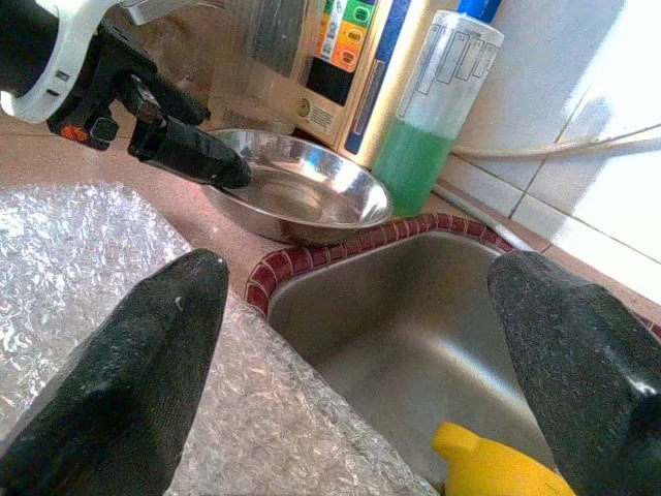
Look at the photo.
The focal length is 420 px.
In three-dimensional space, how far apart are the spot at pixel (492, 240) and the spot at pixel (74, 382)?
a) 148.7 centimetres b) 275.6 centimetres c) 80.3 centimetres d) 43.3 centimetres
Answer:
d) 43.3 centimetres
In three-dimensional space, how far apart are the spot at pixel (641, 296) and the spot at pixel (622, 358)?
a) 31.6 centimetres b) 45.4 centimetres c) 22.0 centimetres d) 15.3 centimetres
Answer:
b) 45.4 centimetres
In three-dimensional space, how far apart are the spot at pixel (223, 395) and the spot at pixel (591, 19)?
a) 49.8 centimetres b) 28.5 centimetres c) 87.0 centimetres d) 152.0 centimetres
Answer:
a) 49.8 centimetres
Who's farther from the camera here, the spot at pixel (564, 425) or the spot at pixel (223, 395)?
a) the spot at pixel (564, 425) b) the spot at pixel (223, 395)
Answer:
b) the spot at pixel (223, 395)
